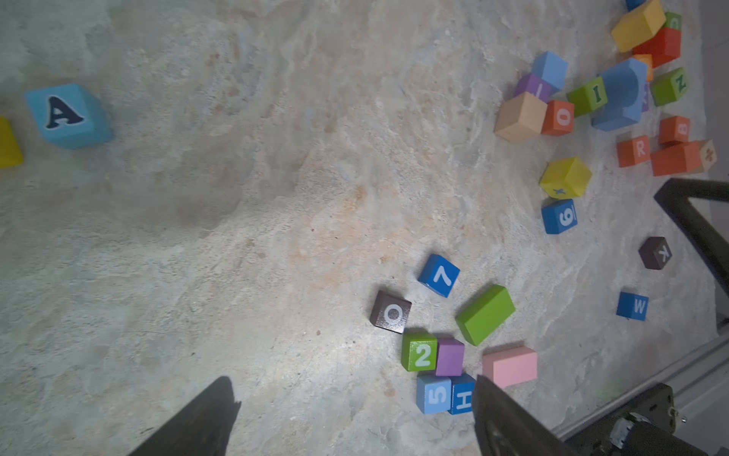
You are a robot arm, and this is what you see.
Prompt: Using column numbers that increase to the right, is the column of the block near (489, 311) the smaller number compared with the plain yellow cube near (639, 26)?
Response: Yes

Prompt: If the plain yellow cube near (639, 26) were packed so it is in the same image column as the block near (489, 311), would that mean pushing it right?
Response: No

